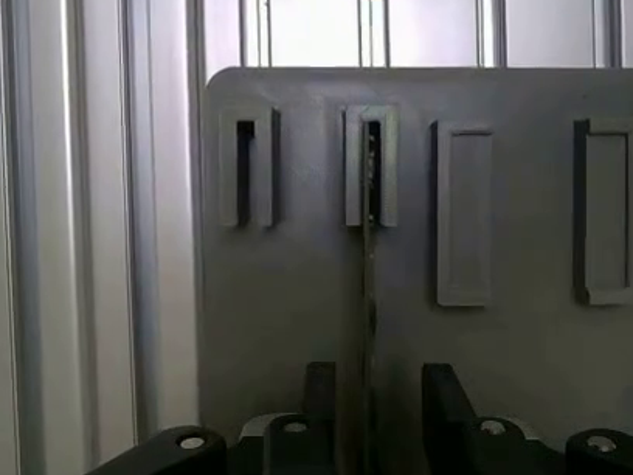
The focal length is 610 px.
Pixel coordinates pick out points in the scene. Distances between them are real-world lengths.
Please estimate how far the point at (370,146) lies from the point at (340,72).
3.5cm.
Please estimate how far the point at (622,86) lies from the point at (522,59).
3.3cm.
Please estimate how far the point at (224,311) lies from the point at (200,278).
1.4cm.
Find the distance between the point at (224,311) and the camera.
20.1cm.
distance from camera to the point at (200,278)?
20.6cm.
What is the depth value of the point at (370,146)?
17.4cm.
